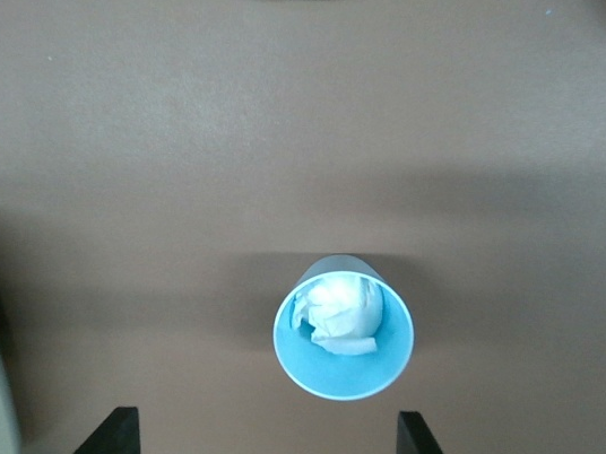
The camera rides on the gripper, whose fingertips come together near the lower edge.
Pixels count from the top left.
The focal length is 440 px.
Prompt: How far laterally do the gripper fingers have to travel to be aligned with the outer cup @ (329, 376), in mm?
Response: Maybe 31 mm to the right.

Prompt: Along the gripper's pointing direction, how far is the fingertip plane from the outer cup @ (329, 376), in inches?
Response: Approximately 4.2 in.

